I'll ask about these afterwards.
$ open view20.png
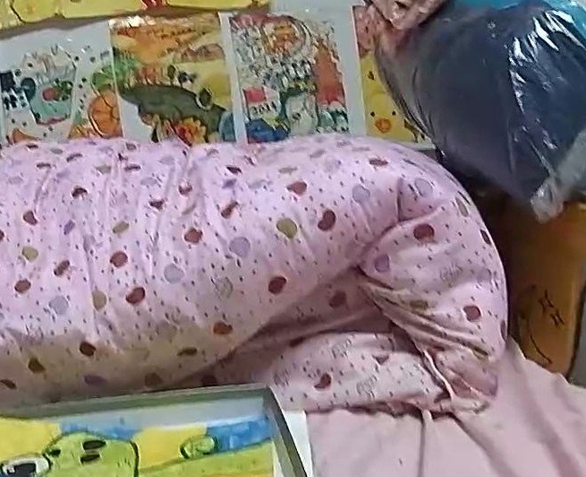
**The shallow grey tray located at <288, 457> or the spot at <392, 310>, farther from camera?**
the spot at <392, 310>

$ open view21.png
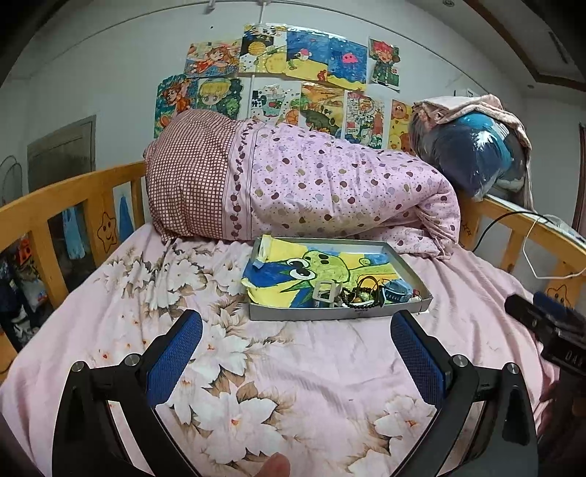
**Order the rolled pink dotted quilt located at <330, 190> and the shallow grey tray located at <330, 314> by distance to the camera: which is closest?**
the shallow grey tray

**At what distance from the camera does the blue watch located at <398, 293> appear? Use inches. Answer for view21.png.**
14.5 inches

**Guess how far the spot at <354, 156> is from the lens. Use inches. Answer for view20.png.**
22.2 inches

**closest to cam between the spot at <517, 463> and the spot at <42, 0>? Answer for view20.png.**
the spot at <517, 463>

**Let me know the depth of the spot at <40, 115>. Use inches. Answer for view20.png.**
45.6 inches

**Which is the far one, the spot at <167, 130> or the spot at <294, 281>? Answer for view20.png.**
the spot at <167, 130>

